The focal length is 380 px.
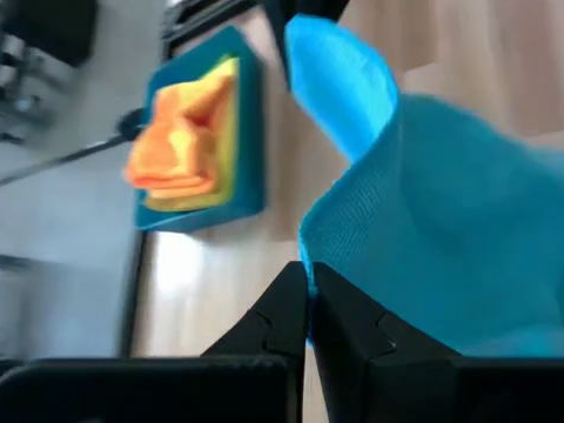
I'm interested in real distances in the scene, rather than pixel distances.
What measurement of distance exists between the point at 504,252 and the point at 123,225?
2190 millimetres

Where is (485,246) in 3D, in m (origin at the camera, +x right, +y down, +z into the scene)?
(0.149, 0.025, 0.277)

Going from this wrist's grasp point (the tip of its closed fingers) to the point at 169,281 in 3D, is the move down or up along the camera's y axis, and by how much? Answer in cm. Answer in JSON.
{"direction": "down", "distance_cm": 8.0}

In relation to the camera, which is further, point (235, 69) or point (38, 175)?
point (38, 175)

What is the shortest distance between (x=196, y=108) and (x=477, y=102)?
310 mm

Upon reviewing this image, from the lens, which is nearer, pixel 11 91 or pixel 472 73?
pixel 472 73

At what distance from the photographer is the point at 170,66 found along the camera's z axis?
546 millimetres

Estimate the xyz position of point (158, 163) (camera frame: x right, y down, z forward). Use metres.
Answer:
(-0.161, -0.062, 0.492)

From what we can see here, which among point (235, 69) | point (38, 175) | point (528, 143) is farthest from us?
point (38, 175)

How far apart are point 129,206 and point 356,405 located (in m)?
2.31

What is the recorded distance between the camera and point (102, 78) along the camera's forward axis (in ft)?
9.01

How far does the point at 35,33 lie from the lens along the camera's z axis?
104.86 inches

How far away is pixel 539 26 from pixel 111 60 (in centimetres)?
295.0

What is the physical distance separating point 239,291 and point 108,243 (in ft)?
6.65

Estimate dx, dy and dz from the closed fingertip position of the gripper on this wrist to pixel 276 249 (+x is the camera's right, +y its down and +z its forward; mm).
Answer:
(-15, 25, 335)

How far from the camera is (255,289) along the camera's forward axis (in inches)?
17.66

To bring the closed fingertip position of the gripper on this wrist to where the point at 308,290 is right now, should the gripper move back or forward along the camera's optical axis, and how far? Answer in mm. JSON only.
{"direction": "back", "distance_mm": 23}

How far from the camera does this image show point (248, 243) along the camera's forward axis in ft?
1.55

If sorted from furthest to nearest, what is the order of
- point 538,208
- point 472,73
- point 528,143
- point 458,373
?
point 472,73, point 528,143, point 538,208, point 458,373

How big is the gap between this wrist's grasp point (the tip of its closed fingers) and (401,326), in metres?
0.04

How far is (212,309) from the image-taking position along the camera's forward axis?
1.576 ft

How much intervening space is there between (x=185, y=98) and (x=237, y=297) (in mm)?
267

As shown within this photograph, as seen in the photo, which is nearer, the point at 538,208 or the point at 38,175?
the point at 538,208

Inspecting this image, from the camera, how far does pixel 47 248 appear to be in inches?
103.97

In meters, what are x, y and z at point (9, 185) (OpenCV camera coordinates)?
(-2.402, -0.233, 3.303)

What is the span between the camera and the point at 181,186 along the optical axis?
0.47 meters

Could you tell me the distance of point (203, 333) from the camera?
479mm
